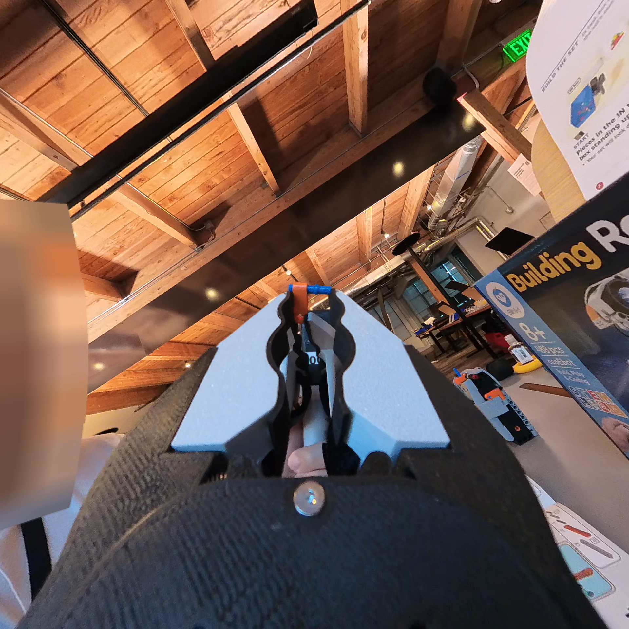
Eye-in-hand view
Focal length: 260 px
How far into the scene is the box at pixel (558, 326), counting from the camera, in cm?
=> Close to 21.9 cm.
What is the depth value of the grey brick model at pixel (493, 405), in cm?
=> Somewhere near 39.1 cm.
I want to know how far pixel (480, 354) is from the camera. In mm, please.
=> I'd say 4498 mm.
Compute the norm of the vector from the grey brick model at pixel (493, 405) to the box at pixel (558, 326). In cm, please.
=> 22.1 cm
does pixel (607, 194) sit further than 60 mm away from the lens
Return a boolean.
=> True
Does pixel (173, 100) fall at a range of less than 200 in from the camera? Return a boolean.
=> True
